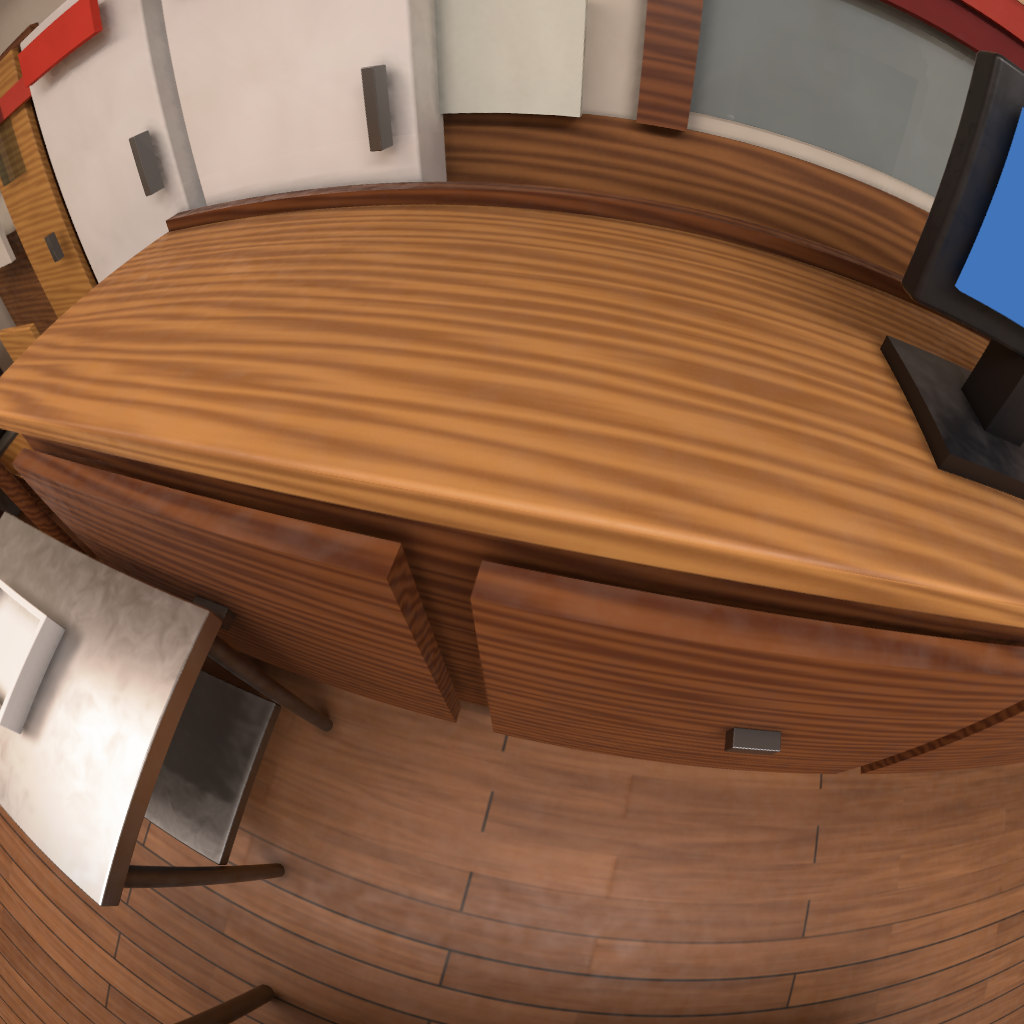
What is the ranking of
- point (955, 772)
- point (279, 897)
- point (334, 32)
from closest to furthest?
1. point (334, 32)
2. point (279, 897)
3. point (955, 772)

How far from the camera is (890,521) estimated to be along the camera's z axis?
41.6cm

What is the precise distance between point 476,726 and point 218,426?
43.03 inches

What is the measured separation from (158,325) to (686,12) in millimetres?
1249

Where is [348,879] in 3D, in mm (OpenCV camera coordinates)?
(-443, 995, 1005)

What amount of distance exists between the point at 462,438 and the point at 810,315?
25.16 inches

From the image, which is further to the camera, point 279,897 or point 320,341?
point 279,897

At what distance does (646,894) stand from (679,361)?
1.29 m

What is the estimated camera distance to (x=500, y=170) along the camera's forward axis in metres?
1.07

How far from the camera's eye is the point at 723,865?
3.335ft

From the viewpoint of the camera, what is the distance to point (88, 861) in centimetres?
40.5

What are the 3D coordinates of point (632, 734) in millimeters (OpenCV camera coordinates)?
(244, 451, 897)

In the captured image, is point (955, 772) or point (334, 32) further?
point (955, 772)

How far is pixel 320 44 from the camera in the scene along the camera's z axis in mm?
656

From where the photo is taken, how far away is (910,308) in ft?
2.49

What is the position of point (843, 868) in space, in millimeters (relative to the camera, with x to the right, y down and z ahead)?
(1004, 1079, 948)

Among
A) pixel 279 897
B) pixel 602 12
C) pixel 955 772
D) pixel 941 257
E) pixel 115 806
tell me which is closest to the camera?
pixel 941 257

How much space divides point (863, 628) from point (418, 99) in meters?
1.26

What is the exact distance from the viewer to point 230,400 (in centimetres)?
52.3

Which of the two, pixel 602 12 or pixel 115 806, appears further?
pixel 602 12

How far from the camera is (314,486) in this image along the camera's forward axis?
47.6cm

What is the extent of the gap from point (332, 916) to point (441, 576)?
109.3 centimetres

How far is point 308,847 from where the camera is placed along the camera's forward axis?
1.05m
